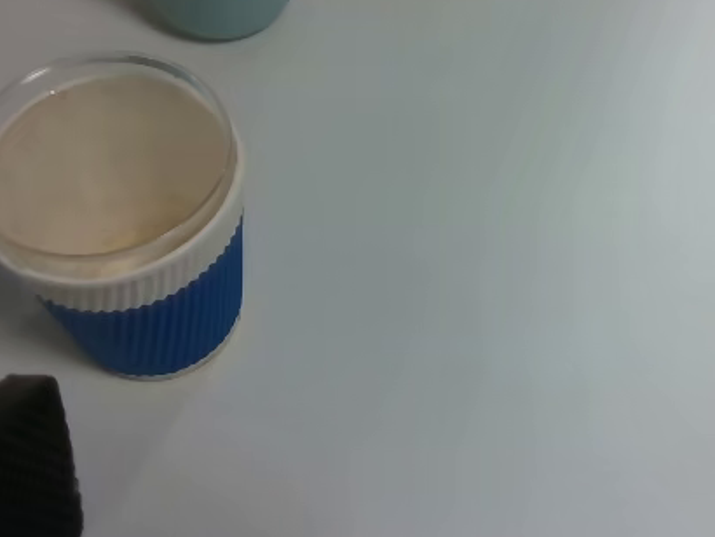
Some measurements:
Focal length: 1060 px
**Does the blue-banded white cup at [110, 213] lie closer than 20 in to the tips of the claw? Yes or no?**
Yes

